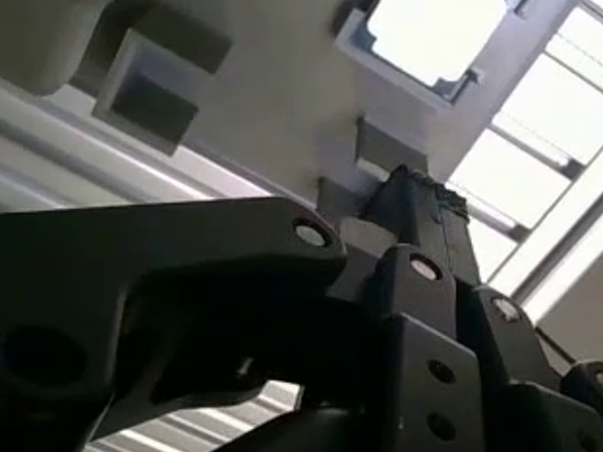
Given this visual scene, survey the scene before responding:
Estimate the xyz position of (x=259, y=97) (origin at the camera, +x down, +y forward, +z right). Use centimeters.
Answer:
(-5.3, 32.1, -1.6)

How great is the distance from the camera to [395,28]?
0.29 meters

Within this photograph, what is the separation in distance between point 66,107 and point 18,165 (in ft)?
0.13

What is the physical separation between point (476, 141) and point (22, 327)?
10.97 inches

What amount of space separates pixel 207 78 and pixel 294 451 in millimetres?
215

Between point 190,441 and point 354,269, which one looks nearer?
point 354,269

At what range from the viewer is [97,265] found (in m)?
0.09

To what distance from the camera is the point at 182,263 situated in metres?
0.09

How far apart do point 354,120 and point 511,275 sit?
0.368 feet

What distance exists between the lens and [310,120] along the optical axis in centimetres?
32.4

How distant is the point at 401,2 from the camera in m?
0.28

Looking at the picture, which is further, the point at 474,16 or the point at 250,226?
the point at 474,16

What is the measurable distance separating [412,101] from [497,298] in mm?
201

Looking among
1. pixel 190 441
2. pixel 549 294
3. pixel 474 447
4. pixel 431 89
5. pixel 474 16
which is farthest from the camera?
pixel 190 441

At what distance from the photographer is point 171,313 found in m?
0.10

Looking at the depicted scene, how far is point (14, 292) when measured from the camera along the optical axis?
0.257 ft

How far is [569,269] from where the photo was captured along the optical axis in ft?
1.17

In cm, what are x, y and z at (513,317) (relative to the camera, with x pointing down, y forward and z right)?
(1.5, 12.1, 3.4)

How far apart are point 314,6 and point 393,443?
9.77 inches

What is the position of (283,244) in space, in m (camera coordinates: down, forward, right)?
(0.003, 0.104, -0.002)

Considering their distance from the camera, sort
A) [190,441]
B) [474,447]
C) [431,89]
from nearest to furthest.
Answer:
[474,447]
[431,89]
[190,441]

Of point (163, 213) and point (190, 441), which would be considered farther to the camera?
point (190, 441)

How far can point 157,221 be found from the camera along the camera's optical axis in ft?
0.32
